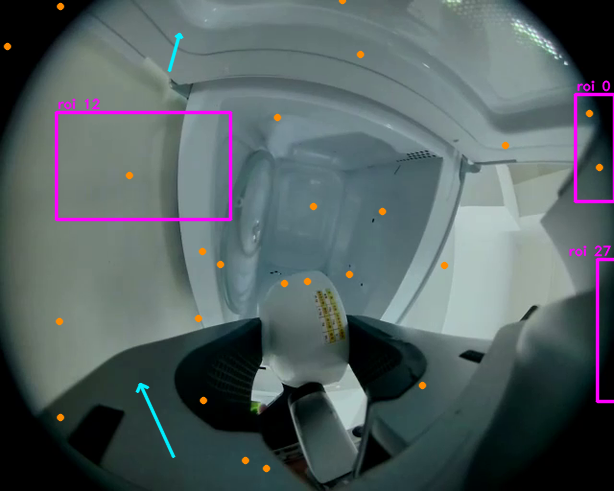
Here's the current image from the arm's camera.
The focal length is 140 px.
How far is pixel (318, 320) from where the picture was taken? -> 7.8 centimetres
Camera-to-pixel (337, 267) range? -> 34.2 centimetres
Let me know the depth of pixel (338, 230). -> 34.7 centimetres
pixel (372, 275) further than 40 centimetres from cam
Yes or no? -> no
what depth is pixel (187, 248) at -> 9.5 centimetres
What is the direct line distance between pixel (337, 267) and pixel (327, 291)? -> 26.3 centimetres
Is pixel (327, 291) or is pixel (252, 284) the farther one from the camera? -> pixel (252, 284)
